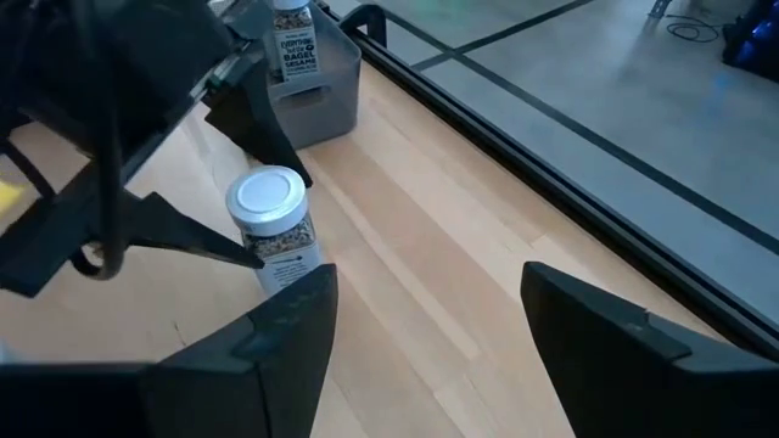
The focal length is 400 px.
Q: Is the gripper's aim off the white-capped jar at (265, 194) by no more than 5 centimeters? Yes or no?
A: no
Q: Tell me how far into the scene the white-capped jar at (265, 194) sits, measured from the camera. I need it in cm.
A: Roughly 22.6 centimeters from the viewpoint.
